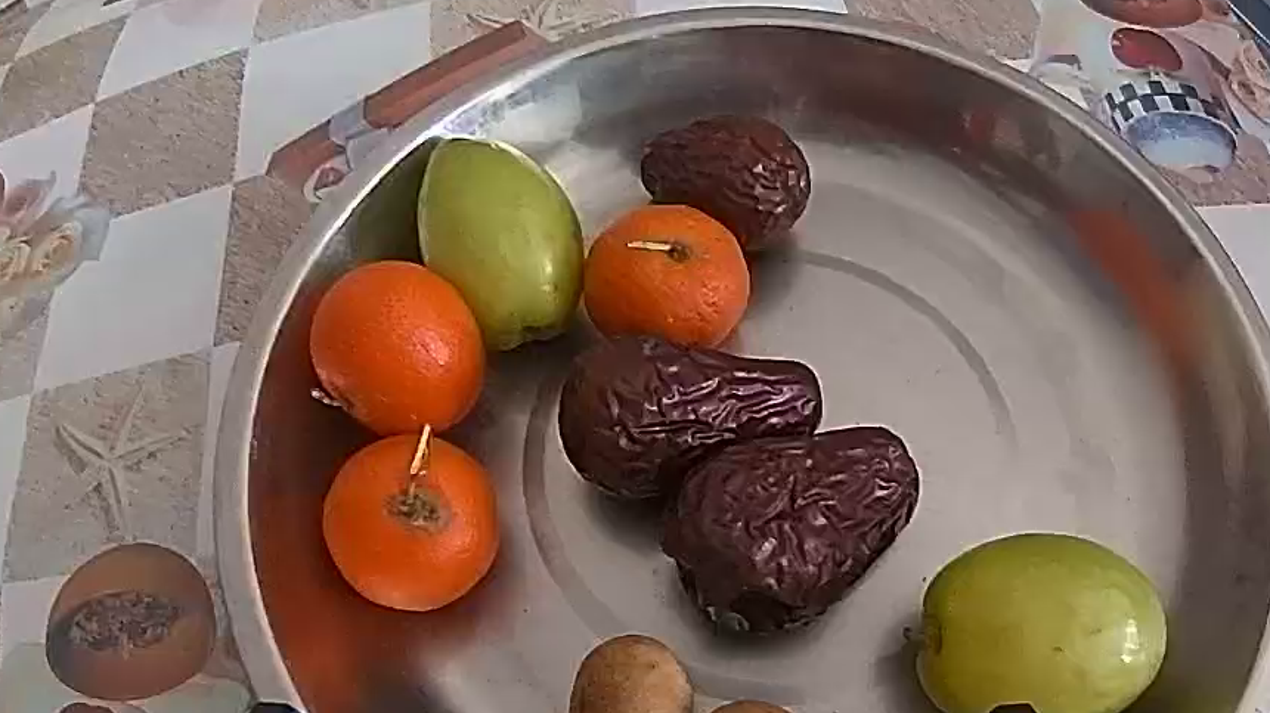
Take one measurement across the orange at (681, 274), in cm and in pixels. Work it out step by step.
Physical span ≈ 3.6 cm
Edges: (587, 262), (749, 283)
Span in pixels = √((749 - 587)² + (283 - 262)²) = 163 px
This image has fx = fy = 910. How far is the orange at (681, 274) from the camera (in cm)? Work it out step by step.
Distance from the camera = focal length × physical span / span in pixels = 910 × 3.6 / 163 = 20.1 cm
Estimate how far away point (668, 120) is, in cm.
23.0
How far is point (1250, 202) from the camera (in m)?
0.223
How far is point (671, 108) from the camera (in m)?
0.228
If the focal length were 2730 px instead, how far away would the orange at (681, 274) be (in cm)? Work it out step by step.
Distance from the camera = focal length × physical span / span in pixels = 2730 × 3.6 / 163 = 60.3 cm
